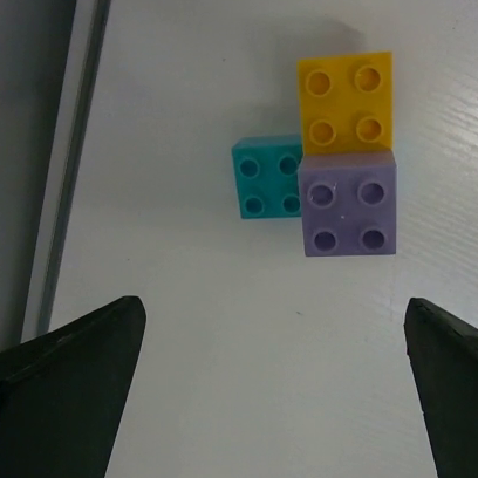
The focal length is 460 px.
Moving from the teal-blue square plastic brick at (265, 161) to the lilac brick at (348, 190), does the horizontal pixel coordinate increase?
yes
In the camera's image, would moving the teal-blue square plastic brick at (265, 161) straight to the right head it toward the lilac brick at (348, 190)?
yes
